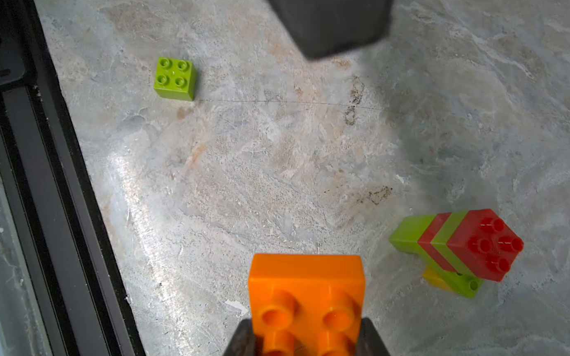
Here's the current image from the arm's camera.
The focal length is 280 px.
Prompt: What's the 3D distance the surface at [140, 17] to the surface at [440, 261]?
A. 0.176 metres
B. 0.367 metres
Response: B.

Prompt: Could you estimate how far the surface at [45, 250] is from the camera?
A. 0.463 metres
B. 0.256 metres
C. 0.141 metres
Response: B.

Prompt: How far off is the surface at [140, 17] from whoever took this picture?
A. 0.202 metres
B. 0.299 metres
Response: B.

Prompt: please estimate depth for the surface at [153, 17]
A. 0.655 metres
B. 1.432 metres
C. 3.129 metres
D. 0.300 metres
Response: D.

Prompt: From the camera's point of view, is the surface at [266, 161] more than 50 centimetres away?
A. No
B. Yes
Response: A.

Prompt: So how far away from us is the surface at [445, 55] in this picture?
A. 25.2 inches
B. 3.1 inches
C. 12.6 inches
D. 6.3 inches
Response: C.

